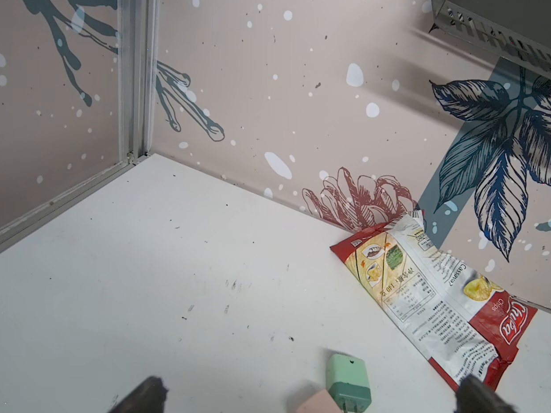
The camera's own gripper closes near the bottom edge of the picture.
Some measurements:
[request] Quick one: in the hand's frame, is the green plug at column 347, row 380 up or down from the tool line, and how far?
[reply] Shift 19.0 cm down.
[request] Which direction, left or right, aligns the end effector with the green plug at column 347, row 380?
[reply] From what I can see, right.
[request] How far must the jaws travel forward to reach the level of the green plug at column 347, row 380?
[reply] About 14.6 cm.
